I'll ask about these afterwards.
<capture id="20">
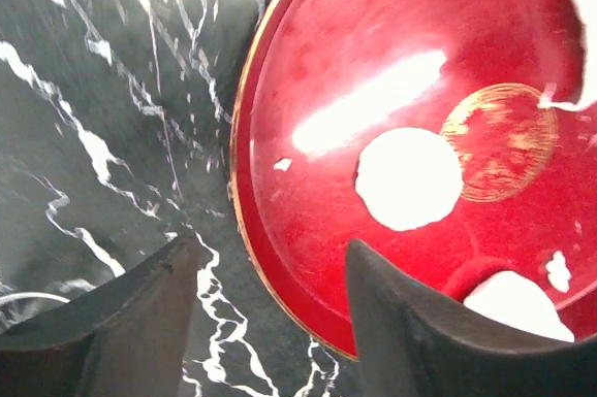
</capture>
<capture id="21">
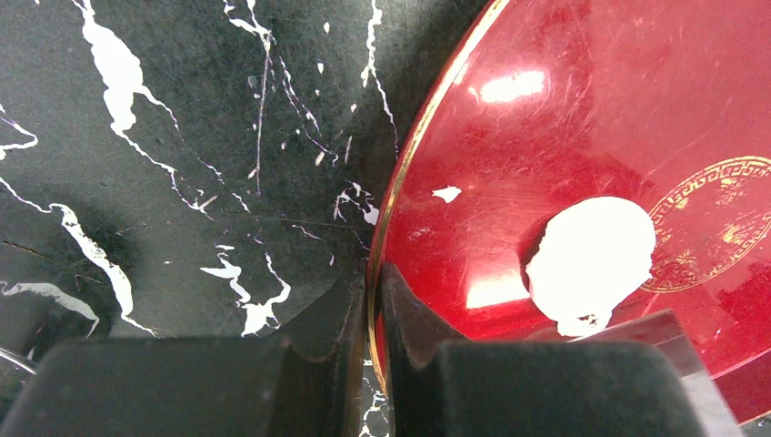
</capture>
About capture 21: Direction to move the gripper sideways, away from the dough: left.
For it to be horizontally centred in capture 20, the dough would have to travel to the left.
